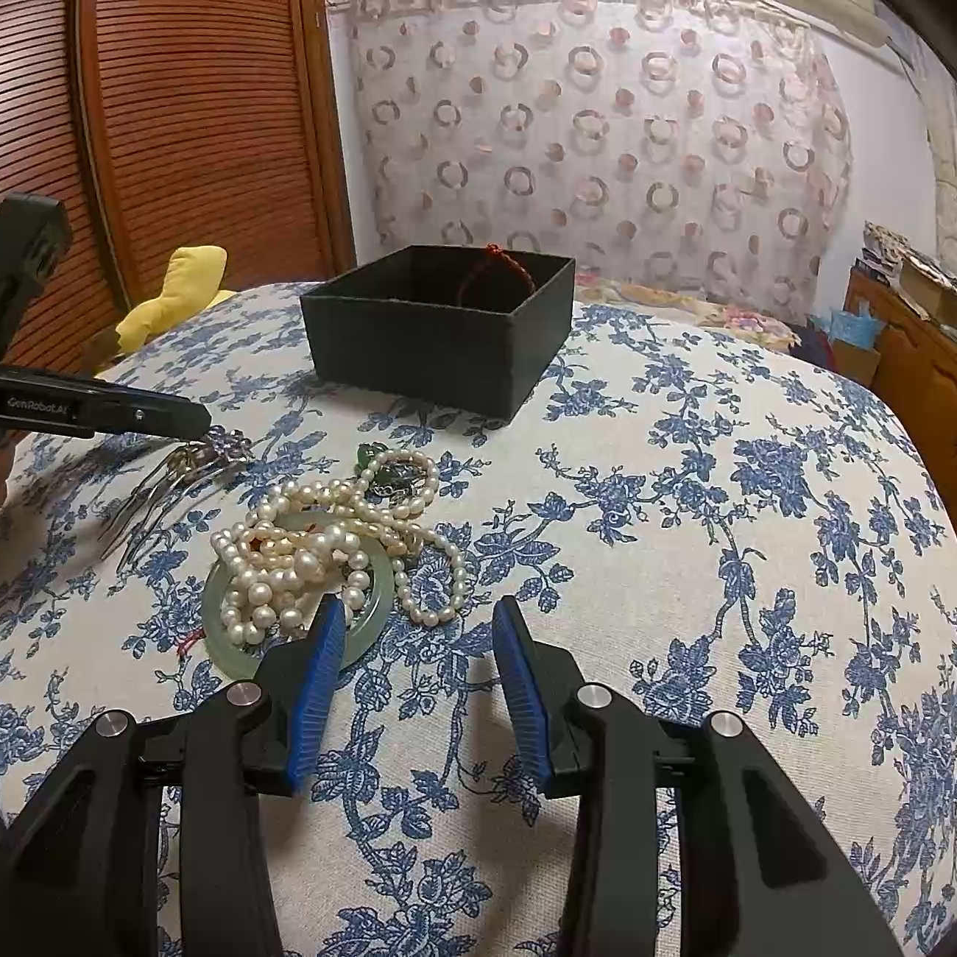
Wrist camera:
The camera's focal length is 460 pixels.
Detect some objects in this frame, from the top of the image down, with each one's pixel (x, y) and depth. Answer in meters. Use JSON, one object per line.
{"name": "yellow plush toy", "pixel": [193, 277], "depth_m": 0.606}
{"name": "black box", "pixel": [458, 327], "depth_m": 0.200}
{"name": "silver hair comb", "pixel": [193, 466], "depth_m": 0.214}
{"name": "pearl necklace", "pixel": [269, 564], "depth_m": 0.149}

